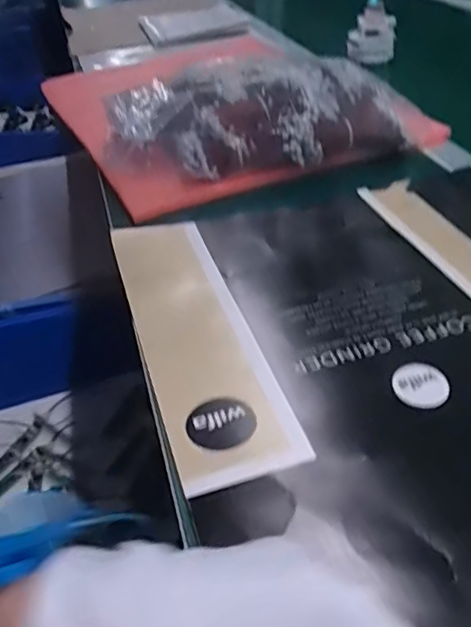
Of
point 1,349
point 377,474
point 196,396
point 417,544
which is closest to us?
point 417,544

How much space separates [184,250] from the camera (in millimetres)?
515

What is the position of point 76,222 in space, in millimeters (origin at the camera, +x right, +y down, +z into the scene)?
(-296, -171, 1152)

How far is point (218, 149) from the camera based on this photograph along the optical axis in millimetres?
628

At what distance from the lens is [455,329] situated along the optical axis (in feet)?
1.401

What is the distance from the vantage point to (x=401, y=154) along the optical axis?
26.28 inches

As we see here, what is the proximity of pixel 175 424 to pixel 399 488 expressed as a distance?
0.437 feet

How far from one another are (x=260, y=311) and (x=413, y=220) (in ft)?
0.648

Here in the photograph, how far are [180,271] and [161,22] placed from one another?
1.118 meters

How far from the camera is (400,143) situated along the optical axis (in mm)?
664

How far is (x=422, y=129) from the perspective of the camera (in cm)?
68.0

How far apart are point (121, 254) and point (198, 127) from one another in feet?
0.595

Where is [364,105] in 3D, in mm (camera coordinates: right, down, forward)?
(141, -227, 665)

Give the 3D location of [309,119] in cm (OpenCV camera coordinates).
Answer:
(7.6, -19.8, 62.2)

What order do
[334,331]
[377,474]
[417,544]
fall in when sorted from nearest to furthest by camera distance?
[417,544] < [377,474] < [334,331]

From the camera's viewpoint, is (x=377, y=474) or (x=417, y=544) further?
(x=377, y=474)

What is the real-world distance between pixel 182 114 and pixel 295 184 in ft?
0.443

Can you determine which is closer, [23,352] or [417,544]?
[417,544]

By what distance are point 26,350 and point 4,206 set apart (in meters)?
0.415

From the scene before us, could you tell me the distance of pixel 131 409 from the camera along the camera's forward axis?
80.4 centimetres

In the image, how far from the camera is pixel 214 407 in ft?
1.250

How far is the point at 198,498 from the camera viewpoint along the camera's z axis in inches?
13.12
